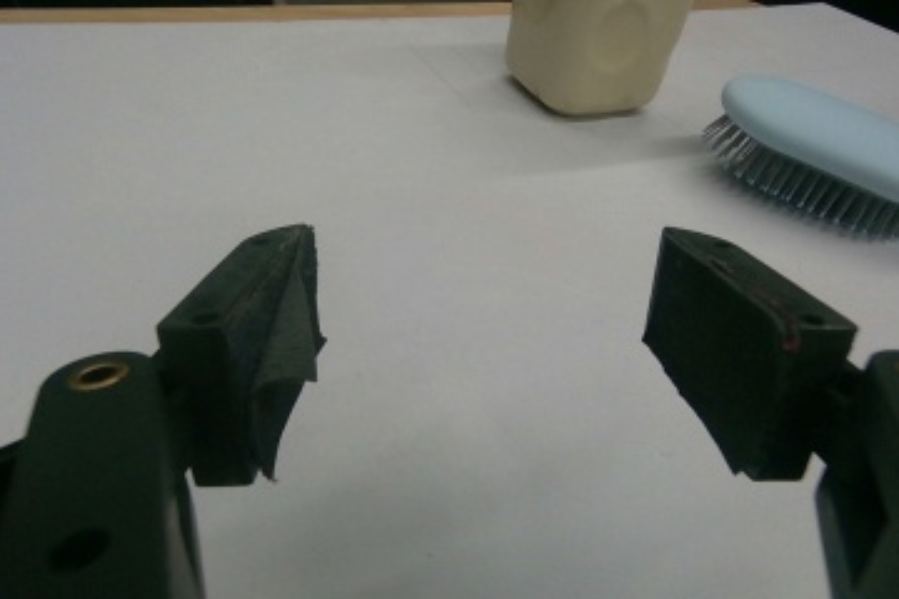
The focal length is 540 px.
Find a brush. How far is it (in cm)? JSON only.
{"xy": [832, 160], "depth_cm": 24.7}
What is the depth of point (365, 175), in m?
0.254
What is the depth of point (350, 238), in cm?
21.9
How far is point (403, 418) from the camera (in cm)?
16.1
